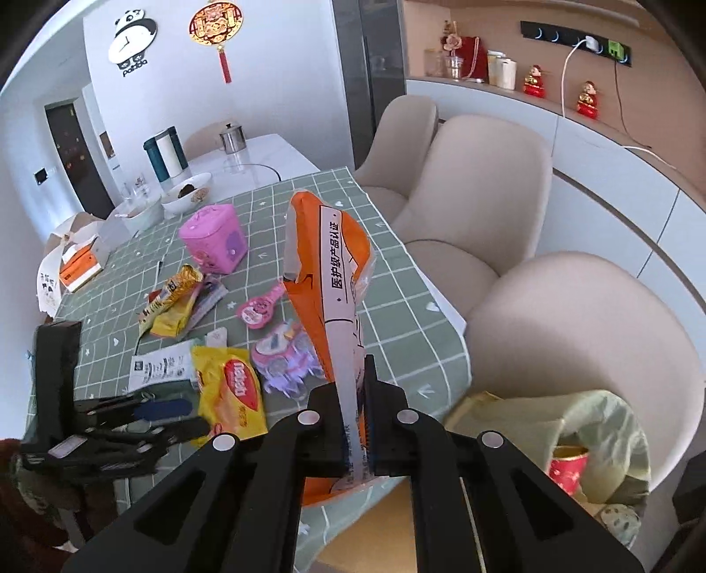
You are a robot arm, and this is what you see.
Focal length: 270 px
Prompt: is the point at (168, 246) more distant from the lens than the point at (272, 303)
[A] Yes
[B] No
Response: A

Prompt: is the point at (238, 233) more distant from the lens than the point at (574, 255)
[A] No
[B] Yes
Response: B

Prompt: is the point at (260, 359) more distant from the lens than the point at (207, 299)
[A] No
[B] Yes
Response: A

Prompt: If you measured straight from the point at (159, 136) to the point at (207, 299) with a ruler, what would you get?
[A] 3006 mm
[B] 1459 mm
[C] 1016 mm
[D] 2094 mm
Response: C

Prompt: Checking: how far is the point at (159, 136) from my camera right now?
[A] 782 mm
[B] 368 mm
[C] 81 mm
[D] 173 mm
Response: A

